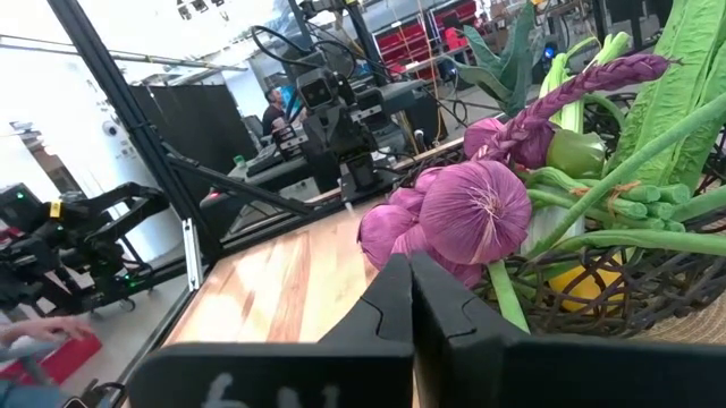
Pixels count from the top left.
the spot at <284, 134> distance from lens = 0.6 metres.
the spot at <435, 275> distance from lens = 0.1 metres.
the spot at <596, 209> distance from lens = 0.2 metres.
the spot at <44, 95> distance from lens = 3.2 metres.
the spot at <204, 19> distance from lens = 4.1 metres.
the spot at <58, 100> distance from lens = 3.3 metres.
